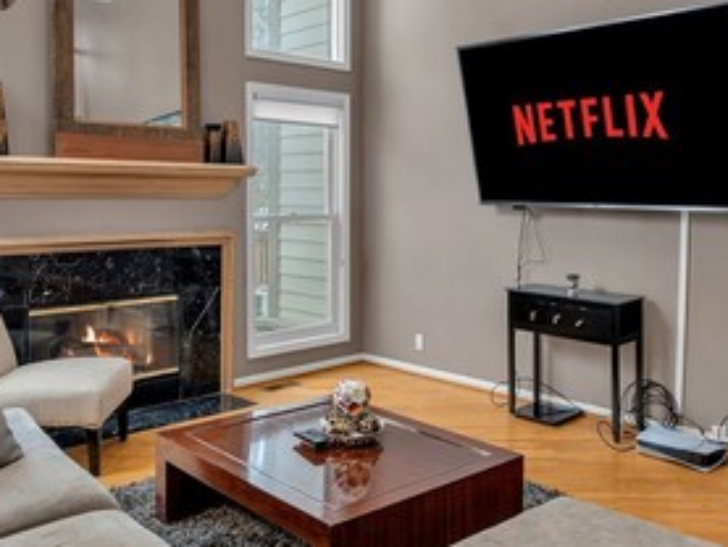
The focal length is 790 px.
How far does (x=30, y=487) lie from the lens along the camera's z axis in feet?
7.36

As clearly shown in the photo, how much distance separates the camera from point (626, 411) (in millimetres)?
4252

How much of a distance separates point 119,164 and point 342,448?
7.15 feet

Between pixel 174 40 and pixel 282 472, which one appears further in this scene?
pixel 174 40

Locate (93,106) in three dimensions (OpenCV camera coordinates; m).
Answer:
(-1.45, -0.91, 4.35)

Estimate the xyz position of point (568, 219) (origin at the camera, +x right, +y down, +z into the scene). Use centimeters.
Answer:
(119, -32, 446)

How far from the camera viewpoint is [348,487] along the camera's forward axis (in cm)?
253

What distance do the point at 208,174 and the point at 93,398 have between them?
5.42 ft

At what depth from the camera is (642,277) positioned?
4.15 meters

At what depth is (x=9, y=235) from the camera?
4.16 meters

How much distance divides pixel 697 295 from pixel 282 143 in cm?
289

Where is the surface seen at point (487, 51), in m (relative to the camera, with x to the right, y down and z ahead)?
(0.71, -1.26, 4.34)

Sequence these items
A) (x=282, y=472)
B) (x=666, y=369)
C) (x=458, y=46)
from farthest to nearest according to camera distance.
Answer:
(x=458, y=46) → (x=666, y=369) → (x=282, y=472)

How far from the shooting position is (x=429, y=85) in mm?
5111

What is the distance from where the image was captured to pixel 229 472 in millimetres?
2673

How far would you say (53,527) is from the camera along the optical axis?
2012 mm

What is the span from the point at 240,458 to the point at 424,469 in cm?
63

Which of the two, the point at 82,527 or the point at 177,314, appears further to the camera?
the point at 177,314

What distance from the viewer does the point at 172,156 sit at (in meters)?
4.62

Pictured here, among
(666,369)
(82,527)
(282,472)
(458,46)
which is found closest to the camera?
(82,527)

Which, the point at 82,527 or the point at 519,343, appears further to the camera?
the point at 519,343

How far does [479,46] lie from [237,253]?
1968 mm

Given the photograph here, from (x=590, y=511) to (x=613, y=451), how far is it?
2028 millimetres
